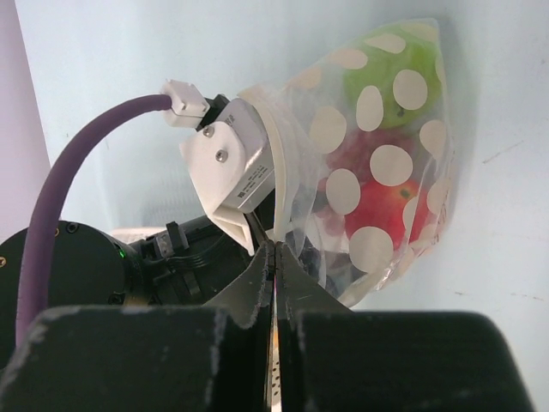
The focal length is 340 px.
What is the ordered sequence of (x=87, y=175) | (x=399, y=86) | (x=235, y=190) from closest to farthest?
1. (x=235, y=190)
2. (x=399, y=86)
3. (x=87, y=175)

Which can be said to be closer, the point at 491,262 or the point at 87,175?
the point at 491,262

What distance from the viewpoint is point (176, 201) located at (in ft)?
1.802

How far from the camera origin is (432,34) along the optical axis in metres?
0.260

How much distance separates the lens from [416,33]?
0.254 meters

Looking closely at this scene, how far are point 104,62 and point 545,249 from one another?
662 mm

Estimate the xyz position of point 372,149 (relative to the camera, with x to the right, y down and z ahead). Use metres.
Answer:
(0.065, -0.038, 0.220)

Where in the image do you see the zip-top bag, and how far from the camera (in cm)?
[378, 163], 22.1 cm

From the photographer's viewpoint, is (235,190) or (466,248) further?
(466,248)

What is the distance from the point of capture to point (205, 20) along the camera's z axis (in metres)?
0.427

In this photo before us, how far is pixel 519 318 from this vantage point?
0.314 m

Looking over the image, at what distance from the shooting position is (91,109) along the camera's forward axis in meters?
0.624

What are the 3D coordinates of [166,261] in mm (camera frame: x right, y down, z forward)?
(-69, 35, 215)

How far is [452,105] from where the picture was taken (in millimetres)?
296

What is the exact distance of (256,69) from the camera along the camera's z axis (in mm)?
403

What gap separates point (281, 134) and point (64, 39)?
0.662 metres

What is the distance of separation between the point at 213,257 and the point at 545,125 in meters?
0.279

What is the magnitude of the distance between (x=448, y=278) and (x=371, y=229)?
17.6cm
